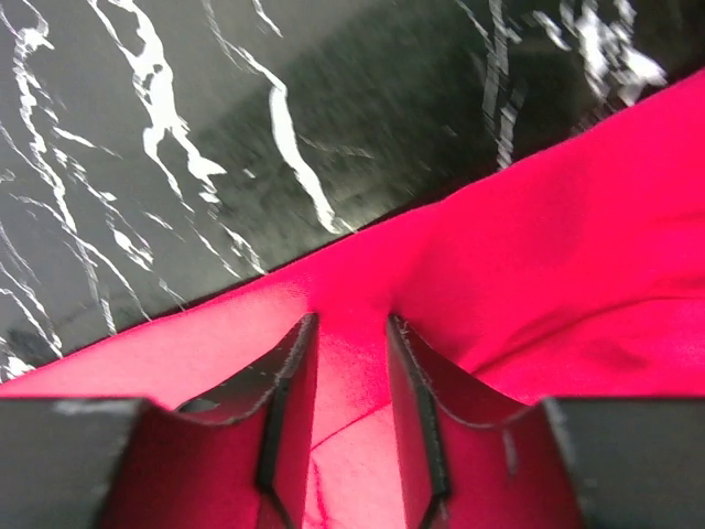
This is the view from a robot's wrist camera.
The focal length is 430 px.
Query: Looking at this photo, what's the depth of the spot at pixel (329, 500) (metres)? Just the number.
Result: 0.194
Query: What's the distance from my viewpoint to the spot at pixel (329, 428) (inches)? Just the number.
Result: 6.9
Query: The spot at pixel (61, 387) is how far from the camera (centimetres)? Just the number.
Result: 22.2
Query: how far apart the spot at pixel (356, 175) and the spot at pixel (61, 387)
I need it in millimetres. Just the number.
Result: 198
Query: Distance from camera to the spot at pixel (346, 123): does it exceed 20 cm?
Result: No.
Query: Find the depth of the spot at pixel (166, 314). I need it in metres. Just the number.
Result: 0.192
